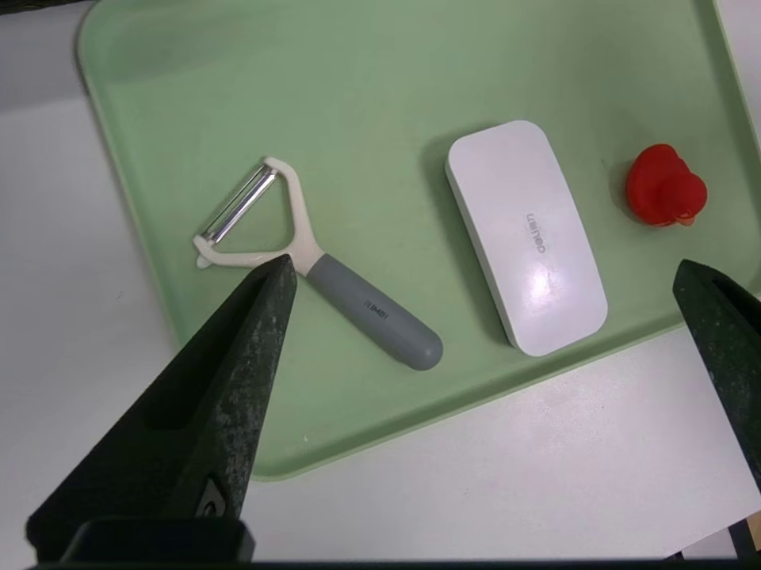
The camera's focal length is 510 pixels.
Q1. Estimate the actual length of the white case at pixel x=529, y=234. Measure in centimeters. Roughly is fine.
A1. 13 cm

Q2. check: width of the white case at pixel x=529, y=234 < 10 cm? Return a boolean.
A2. true

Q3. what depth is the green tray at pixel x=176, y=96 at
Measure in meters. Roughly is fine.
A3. 0.27 m

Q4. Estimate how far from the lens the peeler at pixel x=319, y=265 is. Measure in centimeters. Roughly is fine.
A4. 27 cm

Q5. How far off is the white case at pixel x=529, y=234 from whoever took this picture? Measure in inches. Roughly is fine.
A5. 11 in

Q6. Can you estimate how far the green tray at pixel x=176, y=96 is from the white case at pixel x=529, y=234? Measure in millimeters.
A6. 205 mm

